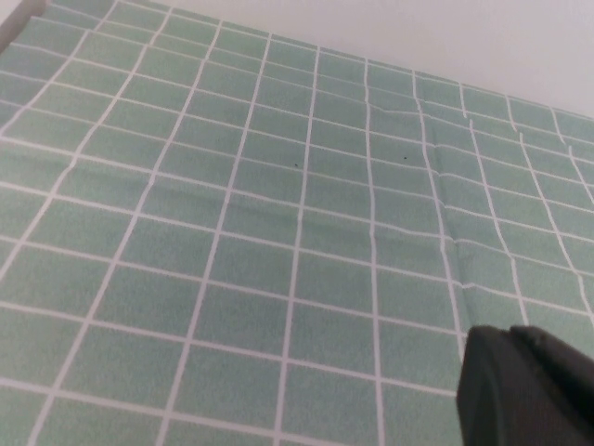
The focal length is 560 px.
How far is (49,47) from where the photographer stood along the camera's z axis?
46.1 centimetres

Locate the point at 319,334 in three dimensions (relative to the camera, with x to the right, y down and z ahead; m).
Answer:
(0.011, 0.057, 0.303)

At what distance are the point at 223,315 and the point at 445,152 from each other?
0.258 m

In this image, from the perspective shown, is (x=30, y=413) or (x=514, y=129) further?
(x=514, y=129)

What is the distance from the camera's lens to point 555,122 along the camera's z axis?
0.538 meters

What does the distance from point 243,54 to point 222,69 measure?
1.40 inches

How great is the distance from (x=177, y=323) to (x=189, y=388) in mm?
38

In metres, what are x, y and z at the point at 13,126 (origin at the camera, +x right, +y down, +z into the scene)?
(-0.192, -0.069, 0.384)

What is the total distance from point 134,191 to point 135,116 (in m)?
0.080

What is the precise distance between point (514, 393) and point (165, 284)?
24.9 cm

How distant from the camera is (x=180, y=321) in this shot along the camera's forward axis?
0.964 ft

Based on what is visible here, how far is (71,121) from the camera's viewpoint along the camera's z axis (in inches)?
15.61

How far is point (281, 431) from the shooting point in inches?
10.18

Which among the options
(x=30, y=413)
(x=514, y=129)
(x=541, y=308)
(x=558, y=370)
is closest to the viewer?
(x=558, y=370)

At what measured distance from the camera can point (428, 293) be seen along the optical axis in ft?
1.113

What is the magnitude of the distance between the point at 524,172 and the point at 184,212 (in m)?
0.278

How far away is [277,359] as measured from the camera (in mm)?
287

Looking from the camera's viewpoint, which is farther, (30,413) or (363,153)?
(363,153)

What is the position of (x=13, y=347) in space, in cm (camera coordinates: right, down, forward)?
(-13.4, 5.6, 26.8)

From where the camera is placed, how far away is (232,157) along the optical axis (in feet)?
1.315

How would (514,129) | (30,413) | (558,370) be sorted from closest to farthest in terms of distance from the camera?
(558,370), (30,413), (514,129)

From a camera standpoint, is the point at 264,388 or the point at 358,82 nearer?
the point at 264,388

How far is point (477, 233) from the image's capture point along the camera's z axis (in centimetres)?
40.3
